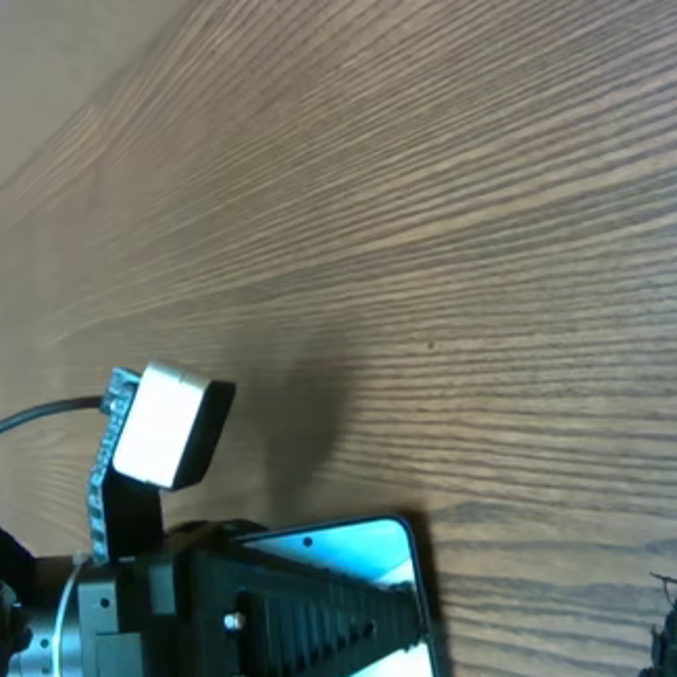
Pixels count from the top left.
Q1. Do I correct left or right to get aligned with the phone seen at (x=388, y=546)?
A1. right

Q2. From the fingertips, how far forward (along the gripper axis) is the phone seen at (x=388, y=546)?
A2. 13.0 centimeters

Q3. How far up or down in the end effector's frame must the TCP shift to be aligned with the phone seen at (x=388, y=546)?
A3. down: 9.2 centimeters

